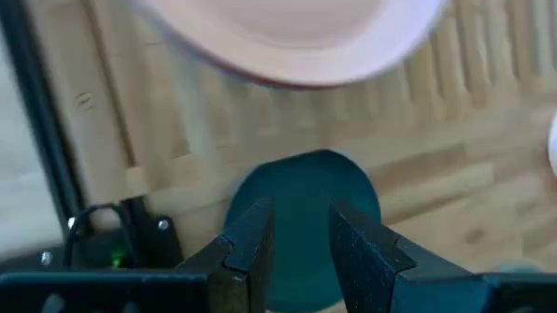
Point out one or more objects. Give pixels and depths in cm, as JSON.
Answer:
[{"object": "teal plate", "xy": [298, 207], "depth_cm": 37.5}]

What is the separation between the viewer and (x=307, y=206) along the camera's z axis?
0.378 metres

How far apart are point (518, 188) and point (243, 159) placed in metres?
0.463

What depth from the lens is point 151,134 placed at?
0.174 m

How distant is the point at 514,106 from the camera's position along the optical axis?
485 millimetres

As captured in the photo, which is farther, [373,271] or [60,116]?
[60,116]

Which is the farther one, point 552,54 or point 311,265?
point 552,54

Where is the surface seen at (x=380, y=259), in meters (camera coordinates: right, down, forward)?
(0.022, 0.022, 0.065)

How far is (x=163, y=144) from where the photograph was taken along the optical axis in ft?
0.579

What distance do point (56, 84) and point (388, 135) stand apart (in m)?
0.393

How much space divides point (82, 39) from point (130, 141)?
0.059 metres

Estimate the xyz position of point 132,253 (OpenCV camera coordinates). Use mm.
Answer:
(-152, 101, 310)

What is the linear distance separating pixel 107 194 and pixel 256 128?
0.212 metres

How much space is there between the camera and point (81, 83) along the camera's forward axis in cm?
16.2

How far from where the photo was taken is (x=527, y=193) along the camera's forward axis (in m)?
0.504

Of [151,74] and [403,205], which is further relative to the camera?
[403,205]

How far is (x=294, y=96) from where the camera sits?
1.226 ft

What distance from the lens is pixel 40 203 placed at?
300mm
